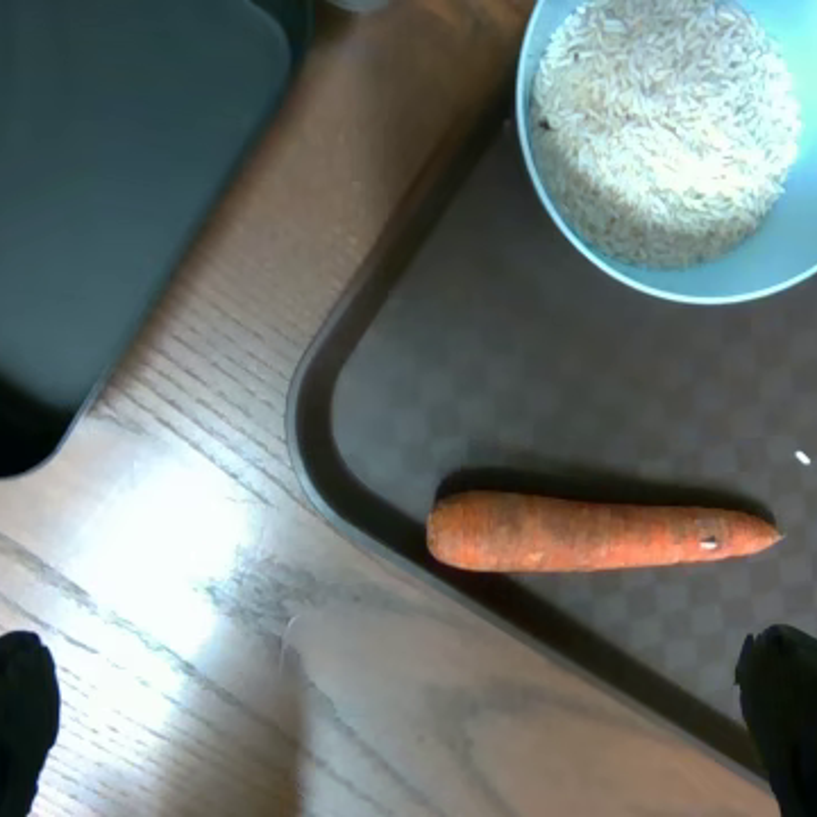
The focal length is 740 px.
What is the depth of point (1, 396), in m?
0.262
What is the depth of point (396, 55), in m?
0.252
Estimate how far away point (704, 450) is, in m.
0.277
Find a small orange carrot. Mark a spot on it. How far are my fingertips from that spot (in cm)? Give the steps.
Where the fingertips would meet: at (386, 670), depth ≈ 9.5 cm
Small orange carrot: at (495, 532), depth ≈ 25.1 cm
Forward = object depth - fingertip depth = 25.1 - 9.5 = 15.6 cm
Right of the fingertips ≈ 3.6 cm
Down from the fingertips ≈ 0.8 cm
Straight-line distance = √(forward² + right² + down²) = √(15.6² + 3.6² + 0.8²) = 16.0 cm
